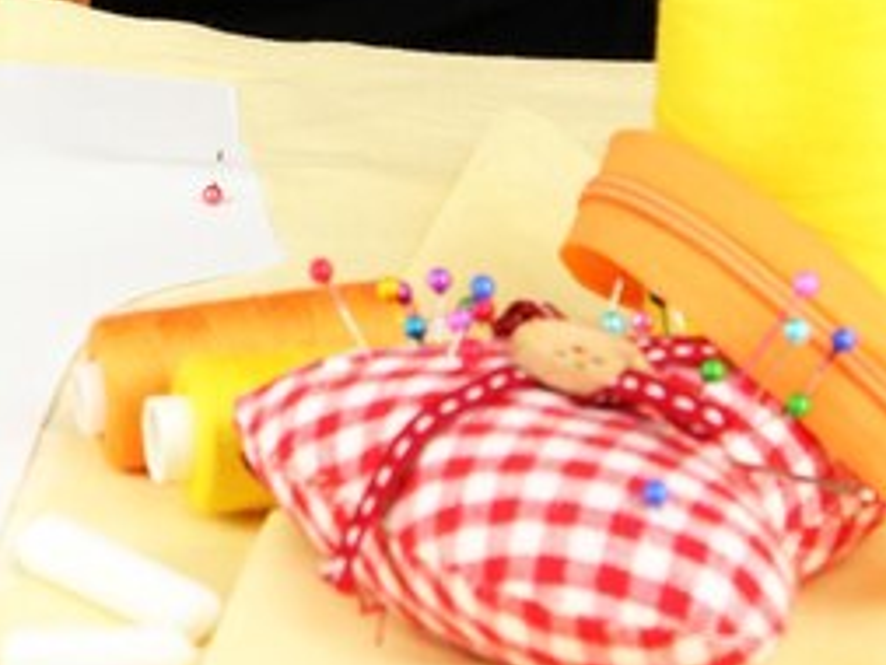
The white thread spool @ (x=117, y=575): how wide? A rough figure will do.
11 mm
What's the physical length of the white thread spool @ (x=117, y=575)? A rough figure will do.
36 mm
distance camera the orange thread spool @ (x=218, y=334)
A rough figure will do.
936 mm
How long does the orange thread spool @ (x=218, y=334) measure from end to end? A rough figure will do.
57 mm
